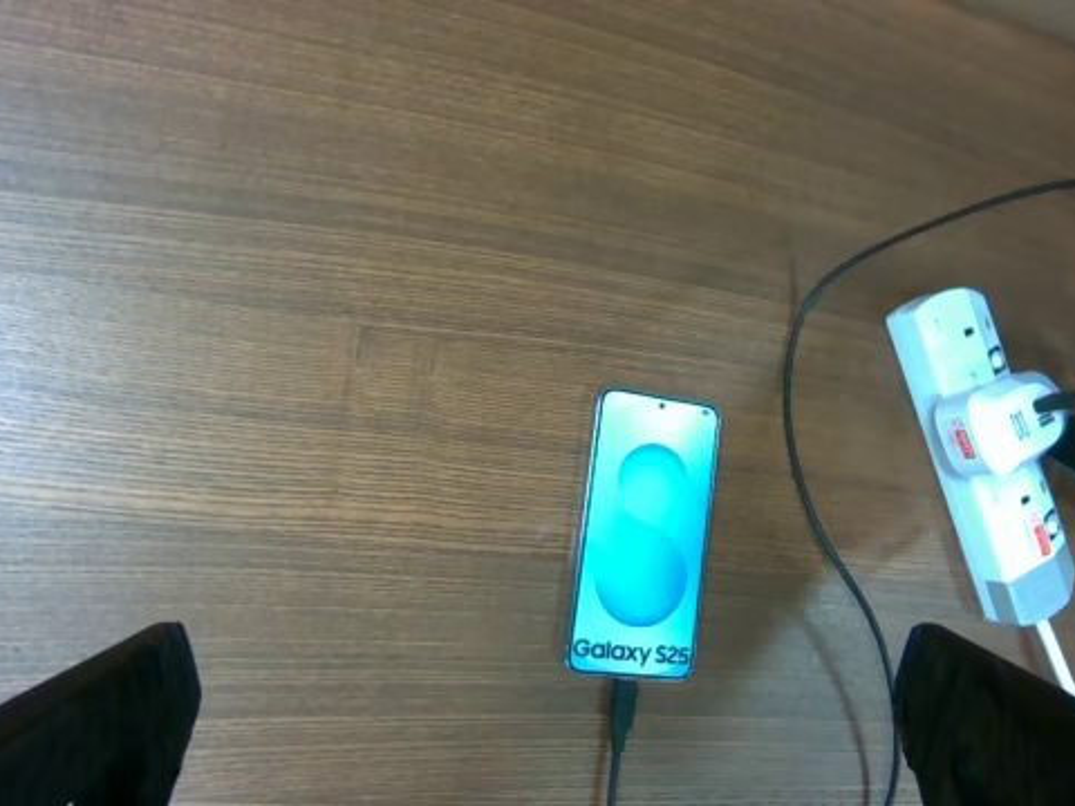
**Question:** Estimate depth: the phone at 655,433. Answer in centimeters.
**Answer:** 38.7 cm

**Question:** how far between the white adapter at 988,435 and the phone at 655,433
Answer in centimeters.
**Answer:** 18.9 cm

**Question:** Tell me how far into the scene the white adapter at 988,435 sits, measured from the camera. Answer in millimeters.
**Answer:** 401 mm

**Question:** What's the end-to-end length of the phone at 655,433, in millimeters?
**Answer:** 145 mm

